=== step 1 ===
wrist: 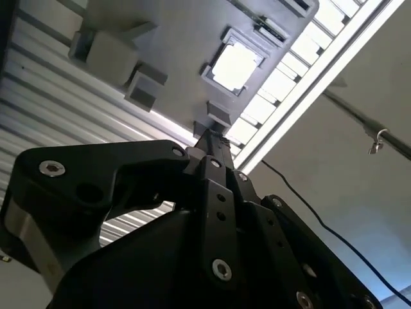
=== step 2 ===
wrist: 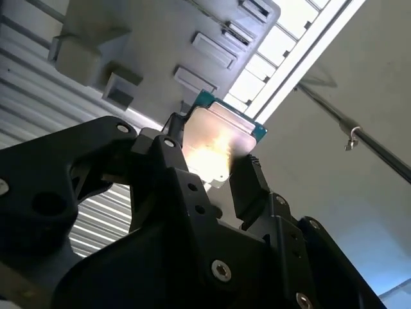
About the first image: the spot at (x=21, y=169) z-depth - 66 mm
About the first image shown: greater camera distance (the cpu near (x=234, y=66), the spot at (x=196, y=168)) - the cpu near (x=234, y=66)
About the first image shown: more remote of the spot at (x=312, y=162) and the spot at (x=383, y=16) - the spot at (x=312, y=162)
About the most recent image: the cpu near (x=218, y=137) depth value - 144 mm
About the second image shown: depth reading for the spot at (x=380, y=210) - 1623 mm
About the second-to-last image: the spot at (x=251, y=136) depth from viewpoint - 371 mm
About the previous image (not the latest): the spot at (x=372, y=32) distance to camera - 296 mm
